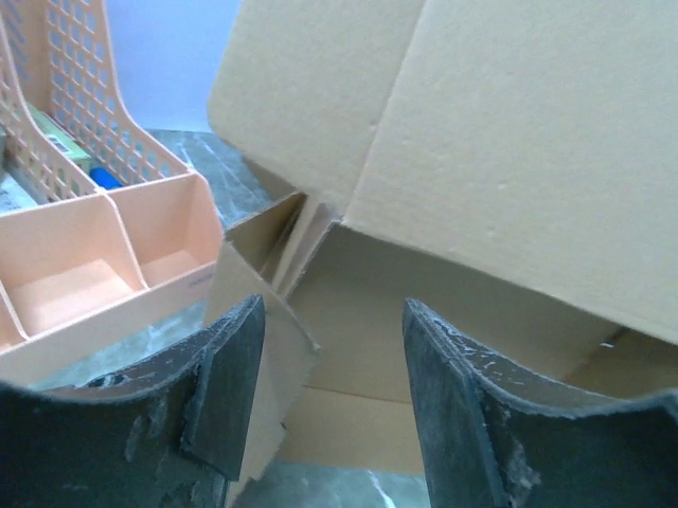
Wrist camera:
Q1. Could you estimate how far pixel [470, 166] is from the camera? [millimetres] Digits only.
A1. 140

Q2. Distance from camera: which is greater, pixel [314, 416] or pixel [546, 47]?
A2. pixel [314, 416]

Q3. Say which is nearer to the lens: pixel [87, 166] or pixel [91, 270].
A3. pixel [91, 270]

Q4. Give me the depth of pixel [101, 179]. [millimetres] Digits only.
A4. 397

Q5. Determine whether pixel [269, 160] is positioned at a distance of less than 60 millimetres from the camera. Reply YES or NO.
A5. NO

